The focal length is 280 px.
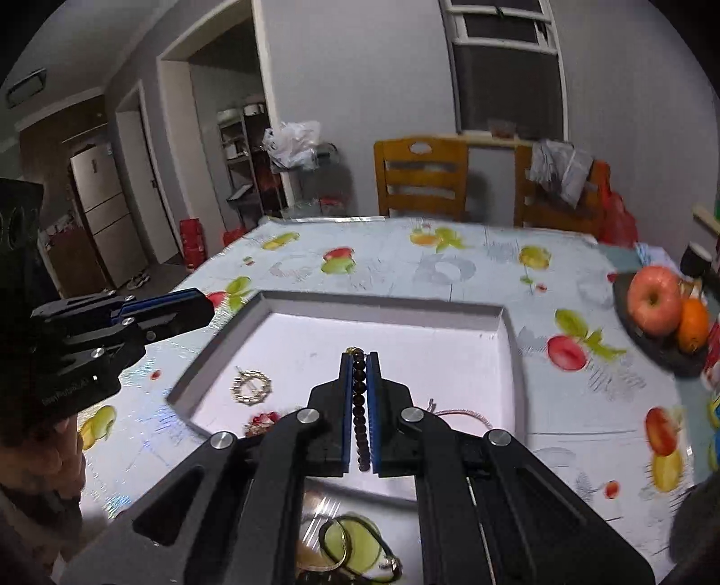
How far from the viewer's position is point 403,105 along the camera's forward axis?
3.297 ft

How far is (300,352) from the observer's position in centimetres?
29.0

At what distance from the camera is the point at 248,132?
2005 millimetres

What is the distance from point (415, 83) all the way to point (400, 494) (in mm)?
1323

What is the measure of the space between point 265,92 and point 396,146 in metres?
0.837

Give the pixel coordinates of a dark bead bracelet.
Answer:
(360, 405)

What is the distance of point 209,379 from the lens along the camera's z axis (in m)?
0.260

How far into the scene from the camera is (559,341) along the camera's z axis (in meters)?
0.244

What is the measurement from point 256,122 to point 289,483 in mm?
2694

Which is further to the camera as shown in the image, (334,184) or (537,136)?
(334,184)

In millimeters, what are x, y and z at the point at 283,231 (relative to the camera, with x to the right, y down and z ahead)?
(-170, -147, 612)

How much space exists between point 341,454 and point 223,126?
2.742 meters

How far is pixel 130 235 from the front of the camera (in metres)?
2.424

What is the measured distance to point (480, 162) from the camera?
103.2 centimetres

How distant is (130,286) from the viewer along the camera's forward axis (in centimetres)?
233.6

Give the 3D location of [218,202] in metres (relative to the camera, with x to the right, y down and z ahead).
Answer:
(-1.288, -0.860, 2.250)

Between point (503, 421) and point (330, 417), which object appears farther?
point (503, 421)

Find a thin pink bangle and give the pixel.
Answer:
[464, 412]

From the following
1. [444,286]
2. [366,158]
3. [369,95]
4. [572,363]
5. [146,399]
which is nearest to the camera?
[572,363]
